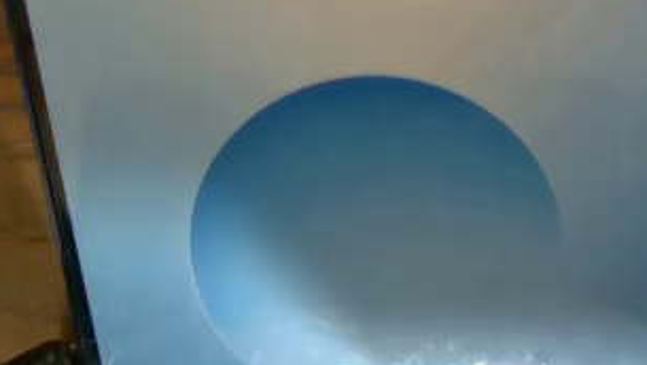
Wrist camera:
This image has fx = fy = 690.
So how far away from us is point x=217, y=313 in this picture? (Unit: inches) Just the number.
3.4

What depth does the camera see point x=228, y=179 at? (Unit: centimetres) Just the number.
7.9

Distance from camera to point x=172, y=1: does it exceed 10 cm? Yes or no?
No

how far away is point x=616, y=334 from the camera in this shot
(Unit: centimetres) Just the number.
8.1

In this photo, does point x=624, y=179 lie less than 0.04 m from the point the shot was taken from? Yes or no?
No

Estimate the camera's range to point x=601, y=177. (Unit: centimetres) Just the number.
7.4

